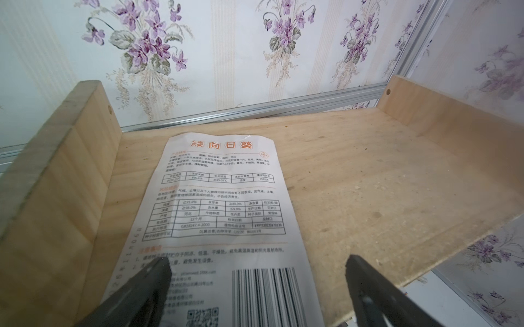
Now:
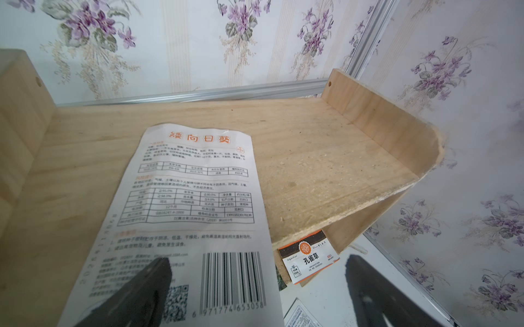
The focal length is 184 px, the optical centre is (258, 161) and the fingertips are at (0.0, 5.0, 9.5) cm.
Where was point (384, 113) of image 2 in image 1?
[472, 122]
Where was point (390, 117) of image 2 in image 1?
[482, 127]
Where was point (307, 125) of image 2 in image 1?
[371, 140]
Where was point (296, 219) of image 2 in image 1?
[396, 263]
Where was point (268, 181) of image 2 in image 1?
[348, 211]
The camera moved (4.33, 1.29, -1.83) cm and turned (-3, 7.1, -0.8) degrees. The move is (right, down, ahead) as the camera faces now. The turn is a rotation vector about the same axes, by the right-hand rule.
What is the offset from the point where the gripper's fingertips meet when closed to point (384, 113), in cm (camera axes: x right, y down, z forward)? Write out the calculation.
In image 1: (472, 122)
Lens distortion: small
Corrected for the turn = (472, 122) rotated by (3, -7.1, 0.8) degrees = (427, 120)
Disparity in x = 427 - 384 = 43 px
Pixels from centre = 427 - 258 = 169 px
Depth = (focal length × move right - pixels from centre × move ahead) / disparity = (184 × 4.33 - 169 × (-1.83)) / 43 = (796.72 - (-309.27)) / 43 = 1105.99 / 43 = 25.7 cm
Right of the camera ≈ 17.6 cm
Down from the camera ≈ -6.3 cm
Offset = (right, down, depth) - fingertips = (17.6, -6.3, 25.7) - (0.0, 5.0, 9.5) = (17.6, -11.3, 16.2) cm
Would closing now pinch that exact spot? no
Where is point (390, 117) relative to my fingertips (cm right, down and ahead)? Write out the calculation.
In image 1: (482, 127)
Lens distortion: small
Corrected for the turn = (482, 127) rotated by (3, -7.1, 0.8) degrees = (435, 125)
Disparity in x = 435 - 390 = 45 px
Pixels from centre = 435 - 258 = 177 px
Depth = (focal length × move right - pixels from centre × move ahead) / disparity = (184 × 4.33 - 177 × (-1.83)) / 45 = (796.72 - (-323.91)) / 45 = 1120.63 / 45 = 24.9 cm
Right of the camera ≈ 17.9 cm
Down from the camera ≈ -5.5 cm
Offset = (right, down, depth) - fingertips = (17.9, -5.5, 24.9) - (0.0, 5.0, 9.5) = (17.9, -10.5, 15.4) cm
Would closing now pinch that exact spot? no
